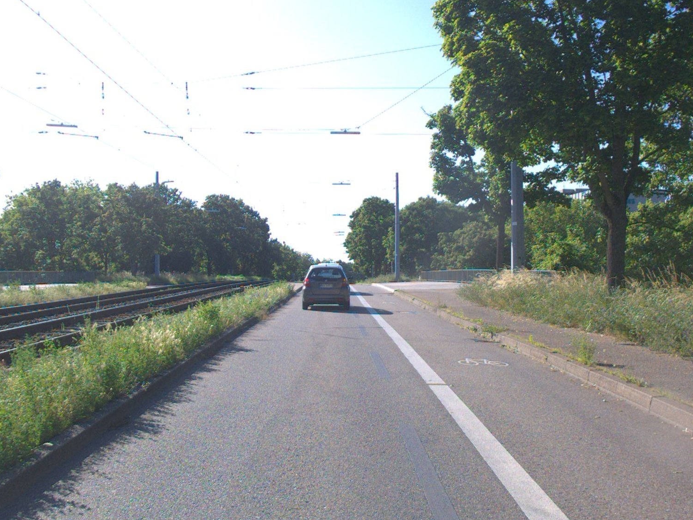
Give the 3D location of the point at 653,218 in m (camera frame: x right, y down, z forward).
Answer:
(10.08, -1.30, 24.40)

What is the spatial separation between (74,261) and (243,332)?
2499 inches

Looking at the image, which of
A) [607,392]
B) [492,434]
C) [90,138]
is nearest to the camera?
[492,434]

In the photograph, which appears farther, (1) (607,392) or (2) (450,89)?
(2) (450,89)

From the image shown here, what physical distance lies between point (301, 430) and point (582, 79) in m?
12.5

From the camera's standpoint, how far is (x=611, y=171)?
58.6 feet

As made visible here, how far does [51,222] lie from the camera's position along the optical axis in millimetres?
72967

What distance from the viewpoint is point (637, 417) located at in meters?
7.72

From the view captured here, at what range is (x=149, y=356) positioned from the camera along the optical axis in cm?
899

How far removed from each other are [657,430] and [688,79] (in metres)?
9.92

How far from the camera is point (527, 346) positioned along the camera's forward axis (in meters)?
13.5

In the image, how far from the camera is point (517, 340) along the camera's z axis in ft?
47.1

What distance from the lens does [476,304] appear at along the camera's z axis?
87.2 feet

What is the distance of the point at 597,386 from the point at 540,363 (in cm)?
225

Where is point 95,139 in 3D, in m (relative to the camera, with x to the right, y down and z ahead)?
(-9.20, -4.22, 27.54)

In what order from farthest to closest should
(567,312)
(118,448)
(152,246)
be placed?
1. (152,246)
2. (567,312)
3. (118,448)

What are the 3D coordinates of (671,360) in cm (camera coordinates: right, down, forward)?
(466, 137, 1069)

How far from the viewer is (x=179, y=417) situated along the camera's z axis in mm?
7558

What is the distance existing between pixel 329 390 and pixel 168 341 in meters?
2.65

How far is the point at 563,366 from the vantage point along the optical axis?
1146cm

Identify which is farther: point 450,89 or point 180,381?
point 450,89

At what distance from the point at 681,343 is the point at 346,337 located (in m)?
6.91

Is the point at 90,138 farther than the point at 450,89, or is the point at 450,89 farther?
the point at 90,138
